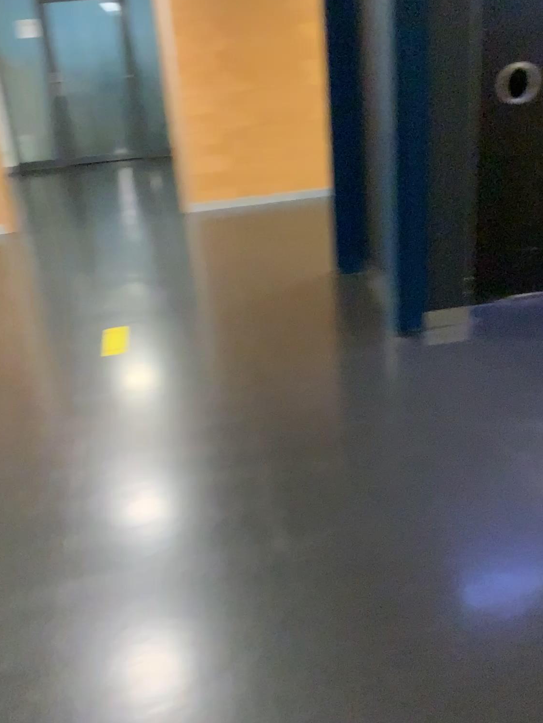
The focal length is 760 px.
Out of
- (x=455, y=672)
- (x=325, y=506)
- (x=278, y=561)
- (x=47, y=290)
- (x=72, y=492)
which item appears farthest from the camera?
(x=47, y=290)

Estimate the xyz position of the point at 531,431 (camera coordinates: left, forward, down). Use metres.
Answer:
(-0.97, 2.82, 0.26)

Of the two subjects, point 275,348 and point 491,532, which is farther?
point 275,348

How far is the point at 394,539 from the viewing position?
7.60 ft

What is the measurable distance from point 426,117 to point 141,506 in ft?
7.32

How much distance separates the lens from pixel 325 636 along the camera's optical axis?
1.97 metres

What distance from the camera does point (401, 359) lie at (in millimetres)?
3507

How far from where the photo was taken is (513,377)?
10.6 feet

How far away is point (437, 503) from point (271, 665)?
2.74 feet

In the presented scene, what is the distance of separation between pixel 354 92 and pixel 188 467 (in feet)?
7.70

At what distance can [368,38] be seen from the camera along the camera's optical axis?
3.35m

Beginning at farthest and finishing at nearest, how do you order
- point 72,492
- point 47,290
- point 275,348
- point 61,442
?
point 47,290, point 275,348, point 61,442, point 72,492

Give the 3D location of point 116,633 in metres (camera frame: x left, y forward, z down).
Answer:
(0.42, 2.05, 0.73)

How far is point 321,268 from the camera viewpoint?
4.84 metres

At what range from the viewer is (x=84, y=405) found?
3339 millimetres

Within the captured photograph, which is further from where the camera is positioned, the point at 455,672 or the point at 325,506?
the point at 325,506

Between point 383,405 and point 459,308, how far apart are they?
1.09 meters

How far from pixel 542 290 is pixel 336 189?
1.31m

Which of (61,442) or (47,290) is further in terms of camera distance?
(47,290)

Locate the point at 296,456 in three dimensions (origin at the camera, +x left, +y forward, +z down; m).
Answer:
(-0.09, 2.81, 0.35)

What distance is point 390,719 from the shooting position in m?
1.72

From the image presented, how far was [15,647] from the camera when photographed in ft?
6.67

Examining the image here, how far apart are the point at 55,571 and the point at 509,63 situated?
121 inches
